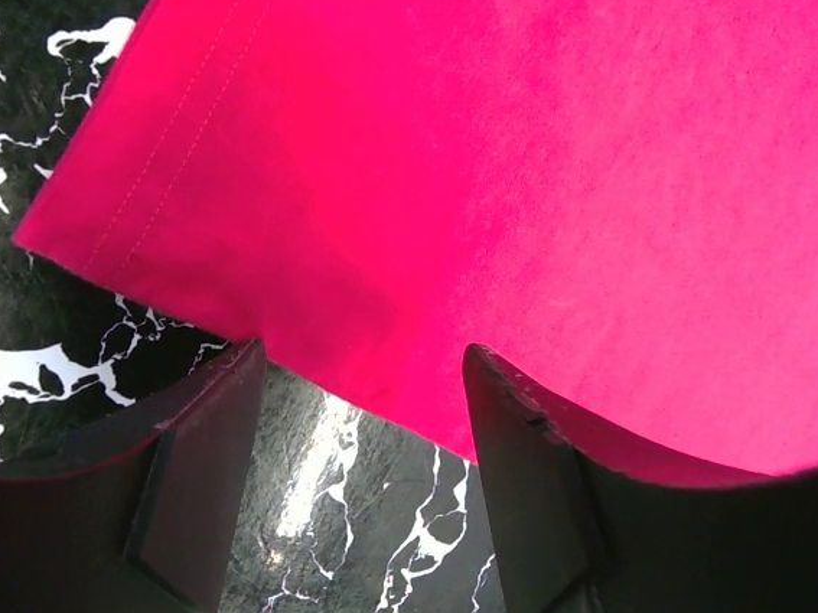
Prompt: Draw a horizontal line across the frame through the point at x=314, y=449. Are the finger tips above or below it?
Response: above

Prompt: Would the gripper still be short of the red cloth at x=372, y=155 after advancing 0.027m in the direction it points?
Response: yes

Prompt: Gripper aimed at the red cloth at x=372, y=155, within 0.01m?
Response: no

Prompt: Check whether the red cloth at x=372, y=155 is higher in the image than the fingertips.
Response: yes

